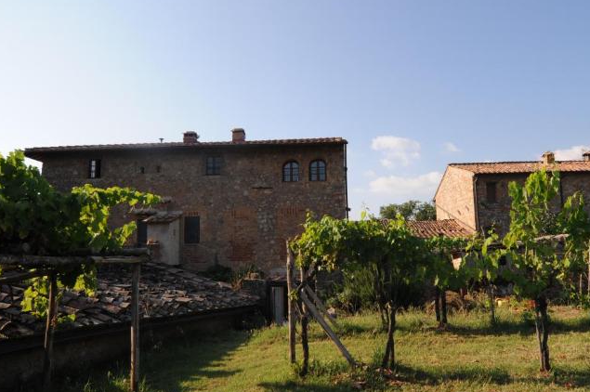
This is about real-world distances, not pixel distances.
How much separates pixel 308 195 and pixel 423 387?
13.8m

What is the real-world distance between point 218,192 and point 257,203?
1.88m

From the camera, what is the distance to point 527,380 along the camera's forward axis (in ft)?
21.3

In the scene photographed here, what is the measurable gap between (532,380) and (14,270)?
814cm

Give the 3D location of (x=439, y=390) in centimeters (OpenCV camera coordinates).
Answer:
(213, 289, 623)

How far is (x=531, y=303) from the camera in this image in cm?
1368

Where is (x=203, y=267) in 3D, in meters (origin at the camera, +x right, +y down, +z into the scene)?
(-4.03, 3.20, 19.84)

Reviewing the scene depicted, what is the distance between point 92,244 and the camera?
20.9 feet

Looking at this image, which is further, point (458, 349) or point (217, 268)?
point (217, 268)

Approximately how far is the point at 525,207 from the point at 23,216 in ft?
23.8

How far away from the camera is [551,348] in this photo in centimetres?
845

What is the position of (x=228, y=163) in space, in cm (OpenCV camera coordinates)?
(-301, -147, 2065)

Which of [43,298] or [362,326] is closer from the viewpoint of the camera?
[43,298]

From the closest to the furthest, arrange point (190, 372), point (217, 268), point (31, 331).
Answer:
point (31, 331), point (190, 372), point (217, 268)

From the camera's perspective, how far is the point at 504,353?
8.25 metres

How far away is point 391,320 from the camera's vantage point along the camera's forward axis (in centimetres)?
728

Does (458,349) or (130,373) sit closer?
(130,373)

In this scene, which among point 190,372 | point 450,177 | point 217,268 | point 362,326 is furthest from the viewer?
point 450,177

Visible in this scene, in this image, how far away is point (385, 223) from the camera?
8742 mm

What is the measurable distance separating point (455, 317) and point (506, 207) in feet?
35.8

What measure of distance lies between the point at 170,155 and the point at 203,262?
518 cm

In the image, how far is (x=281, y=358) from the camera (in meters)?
8.80

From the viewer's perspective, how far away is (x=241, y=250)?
65.3 ft
